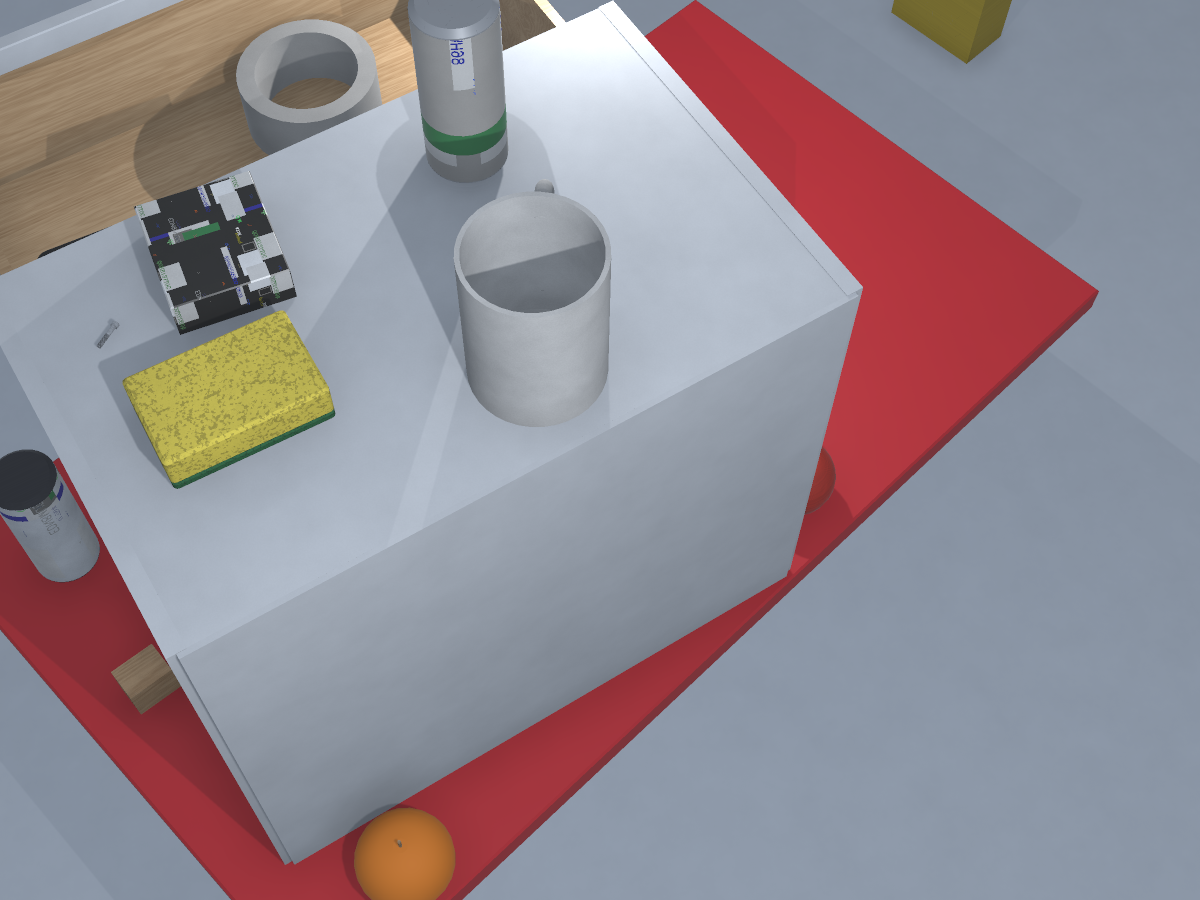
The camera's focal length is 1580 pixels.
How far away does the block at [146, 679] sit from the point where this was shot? 122.7cm
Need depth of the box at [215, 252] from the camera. 95.0cm
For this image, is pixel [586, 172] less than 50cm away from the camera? no
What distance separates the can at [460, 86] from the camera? 93.4cm
